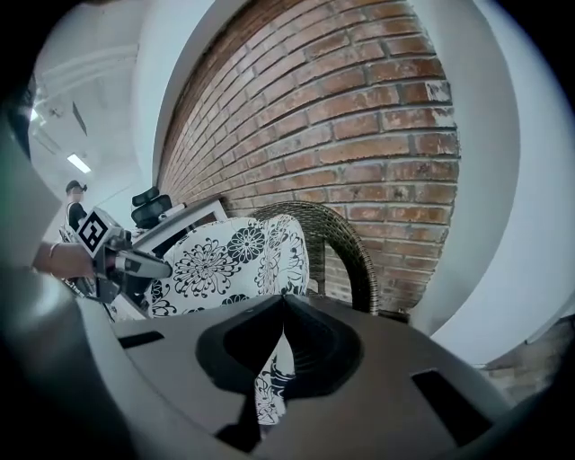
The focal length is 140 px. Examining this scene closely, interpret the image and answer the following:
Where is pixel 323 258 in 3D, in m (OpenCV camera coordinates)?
(0.110, 0.090, 0.398)

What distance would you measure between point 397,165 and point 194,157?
42.26 inches

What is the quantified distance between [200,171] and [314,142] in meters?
0.808

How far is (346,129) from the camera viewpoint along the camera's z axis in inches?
11.01

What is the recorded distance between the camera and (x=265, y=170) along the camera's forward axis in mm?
491

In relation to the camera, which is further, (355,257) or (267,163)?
(267,163)

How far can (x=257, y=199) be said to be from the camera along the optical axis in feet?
1.988

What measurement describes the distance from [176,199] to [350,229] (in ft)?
7.299

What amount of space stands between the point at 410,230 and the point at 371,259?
0.548 ft

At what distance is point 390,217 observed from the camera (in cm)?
32.9

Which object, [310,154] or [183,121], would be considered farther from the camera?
[183,121]

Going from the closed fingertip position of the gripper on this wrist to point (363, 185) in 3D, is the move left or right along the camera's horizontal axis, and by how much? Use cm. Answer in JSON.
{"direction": "right", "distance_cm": 21.3}

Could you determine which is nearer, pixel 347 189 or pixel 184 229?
pixel 347 189

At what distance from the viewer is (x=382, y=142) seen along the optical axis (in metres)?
0.250

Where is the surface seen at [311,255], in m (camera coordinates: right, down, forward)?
(0.074, 0.085, 0.414)

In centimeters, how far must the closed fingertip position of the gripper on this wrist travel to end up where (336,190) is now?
35.8

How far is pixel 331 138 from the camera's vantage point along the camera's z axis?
0.313 metres

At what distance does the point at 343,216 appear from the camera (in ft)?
1.360

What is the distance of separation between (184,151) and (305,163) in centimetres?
99.8

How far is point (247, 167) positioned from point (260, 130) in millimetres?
169

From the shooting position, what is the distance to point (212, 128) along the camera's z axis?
52.0 cm

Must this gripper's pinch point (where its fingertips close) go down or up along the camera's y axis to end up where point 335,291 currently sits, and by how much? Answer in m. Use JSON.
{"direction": "down", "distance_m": 0.275}

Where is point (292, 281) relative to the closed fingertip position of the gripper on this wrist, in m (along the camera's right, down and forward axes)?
(0.011, -0.003, 0.017)

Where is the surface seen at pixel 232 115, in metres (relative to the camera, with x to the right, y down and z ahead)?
(-0.222, -0.454, 0.427)

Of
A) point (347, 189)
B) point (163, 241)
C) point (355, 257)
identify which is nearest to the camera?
point (355, 257)

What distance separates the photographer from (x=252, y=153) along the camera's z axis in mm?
482

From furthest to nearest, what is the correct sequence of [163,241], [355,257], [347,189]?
[163,241] > [347,189] > [355,257]
